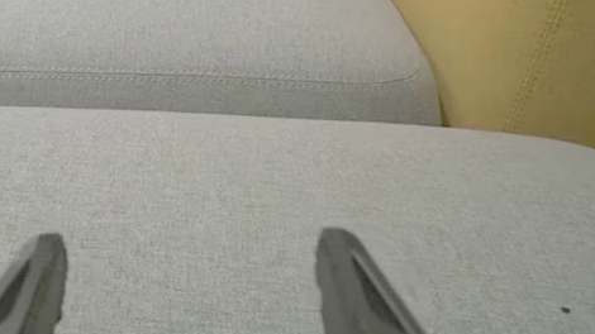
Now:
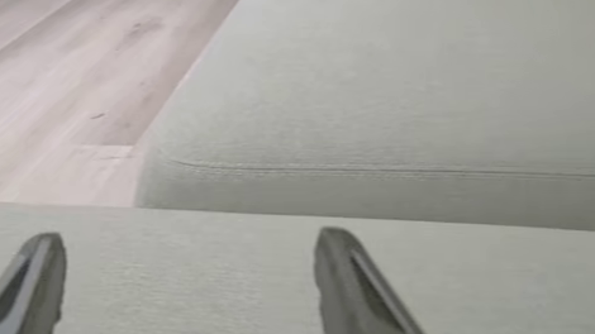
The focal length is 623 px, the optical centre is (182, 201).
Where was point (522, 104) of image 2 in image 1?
[227, 20]
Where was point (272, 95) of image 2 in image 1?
[12, 3]
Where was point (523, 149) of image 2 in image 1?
[223, 57]
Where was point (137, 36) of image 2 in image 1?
out of view
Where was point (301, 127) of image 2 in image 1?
[37, 33]
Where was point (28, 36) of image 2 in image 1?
out of view
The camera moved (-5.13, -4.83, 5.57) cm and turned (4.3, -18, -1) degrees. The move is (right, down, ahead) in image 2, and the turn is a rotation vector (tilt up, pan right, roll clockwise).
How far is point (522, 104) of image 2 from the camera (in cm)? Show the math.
In image 1: (227, 20)
Lens distortion: small
Without the rotation = (227, 20) rotated by (-4.3, 18, 1) degrees = (435, 61)
Parallax in x = 435 - 522 = -87 px
Pixels from centre = 435 - 182 = 253 px
Depth = (focal length · move right - pixels from centre · move ahead) / parallax = (623 · (-5.13) - 253 · 5.57) / (-87) = (-3195.99 - 1409.21) / (-87) = -4605.2 / (-87) = 52.9 cm
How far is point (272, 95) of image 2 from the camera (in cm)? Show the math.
In image 1: (12, 3)
Lens distortion: small
Without the rotation = (12, 3) rotated by (-4.3, 18, 1) degrees = (216, 58)
Parallax in x = 216 - 272 = -56 px
Pixels from centre = 216 - 182 = 34 px
Depth = (focal length · move right - pixels from centre · move ahead) / parallax = (623 · (-5.13) - 34 · 5.57) / (-56) = (-3195.99 - 189.38) / (-56) = -3385.37 / (-56) = 60.5 cm
